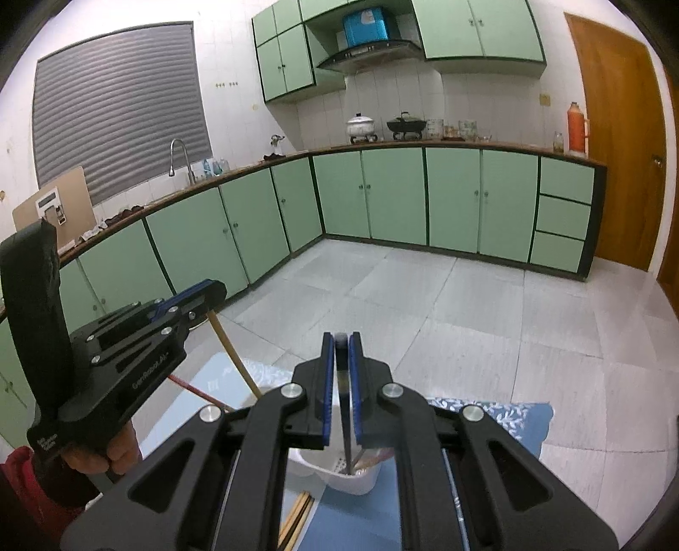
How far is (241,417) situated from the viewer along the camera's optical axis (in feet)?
0.225

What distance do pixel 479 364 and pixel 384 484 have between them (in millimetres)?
866

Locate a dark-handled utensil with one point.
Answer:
(345, 416)

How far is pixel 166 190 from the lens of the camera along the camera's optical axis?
1529mm

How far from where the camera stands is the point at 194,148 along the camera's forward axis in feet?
5.316

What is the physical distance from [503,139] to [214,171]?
2263 mm

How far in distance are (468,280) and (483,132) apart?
117.6 centimetres

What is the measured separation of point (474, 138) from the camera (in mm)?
1301

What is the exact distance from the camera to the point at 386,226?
190.6 centimetres

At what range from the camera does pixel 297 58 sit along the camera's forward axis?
157.0 centimetres

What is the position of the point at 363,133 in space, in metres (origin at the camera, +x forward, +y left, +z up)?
(1.815, -0.179, 1.127)

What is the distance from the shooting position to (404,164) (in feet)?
5.125

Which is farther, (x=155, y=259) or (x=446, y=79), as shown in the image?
(x=446, y=79)

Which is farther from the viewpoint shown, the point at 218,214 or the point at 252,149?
the point at 252,149

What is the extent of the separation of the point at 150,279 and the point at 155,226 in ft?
0.952

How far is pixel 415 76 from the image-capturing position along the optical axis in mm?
1572

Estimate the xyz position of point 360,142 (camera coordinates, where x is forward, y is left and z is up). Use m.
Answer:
(1.849, -0.153, 1.060)

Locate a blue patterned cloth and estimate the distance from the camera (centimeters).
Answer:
(509, 420), 27.2 centimeters

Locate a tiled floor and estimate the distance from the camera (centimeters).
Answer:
(467, 305), 124.7 centimeters
